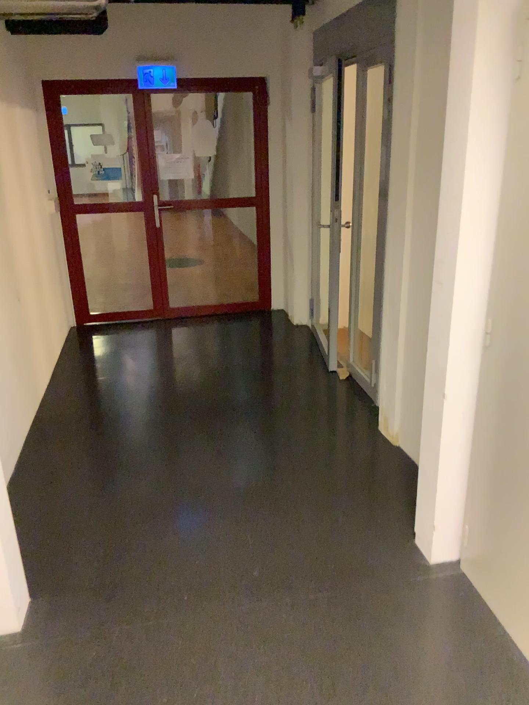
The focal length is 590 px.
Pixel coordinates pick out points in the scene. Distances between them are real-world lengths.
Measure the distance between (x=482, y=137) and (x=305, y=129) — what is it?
3.08 metres

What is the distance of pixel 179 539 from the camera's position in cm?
245

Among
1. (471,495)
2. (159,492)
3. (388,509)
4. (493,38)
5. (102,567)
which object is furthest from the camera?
(159,492)

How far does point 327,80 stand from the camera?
13.4 feet

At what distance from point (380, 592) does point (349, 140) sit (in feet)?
9.22

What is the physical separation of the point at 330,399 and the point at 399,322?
3.18 ft

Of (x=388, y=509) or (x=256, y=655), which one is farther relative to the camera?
(x=388, y=509)

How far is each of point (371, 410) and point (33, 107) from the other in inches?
116

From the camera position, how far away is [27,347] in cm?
356

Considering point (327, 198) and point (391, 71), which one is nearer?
point (391, 71)

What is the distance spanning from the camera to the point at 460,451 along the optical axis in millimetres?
2072

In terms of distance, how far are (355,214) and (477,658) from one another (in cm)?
277

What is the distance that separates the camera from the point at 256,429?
3.43m

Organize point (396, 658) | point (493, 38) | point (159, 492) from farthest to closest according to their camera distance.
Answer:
point (159, 492)
point (396, 658)
point (493, 38)

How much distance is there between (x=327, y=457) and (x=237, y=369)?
1.38m

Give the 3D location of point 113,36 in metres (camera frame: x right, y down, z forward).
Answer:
(-1.08, -2.22, 4.21)

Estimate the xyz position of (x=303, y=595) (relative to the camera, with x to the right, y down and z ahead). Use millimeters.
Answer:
(144, 906, 2125)

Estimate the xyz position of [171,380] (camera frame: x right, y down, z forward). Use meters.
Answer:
(-0.66, 0.25, 4.16)

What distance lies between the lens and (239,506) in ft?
8.79

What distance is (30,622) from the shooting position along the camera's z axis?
6.70 ft

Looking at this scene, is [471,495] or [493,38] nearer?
[493,38]

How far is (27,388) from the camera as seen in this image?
347 cm

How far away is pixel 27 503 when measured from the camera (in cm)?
274
